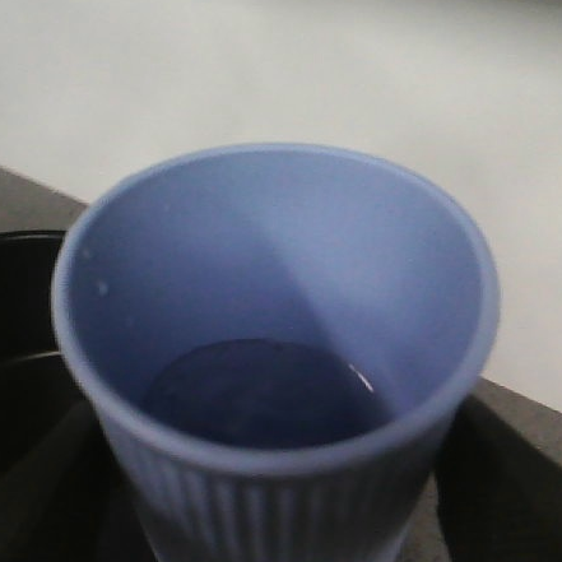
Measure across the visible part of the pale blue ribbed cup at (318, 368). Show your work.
Physical size: about 6.6 cm
Opposite edges: (69, 368), (482, 368)
Apparent size = 482 - 69 = 413 px
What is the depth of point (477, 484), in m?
0.09
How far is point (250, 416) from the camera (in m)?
0.16
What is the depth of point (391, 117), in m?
0.41
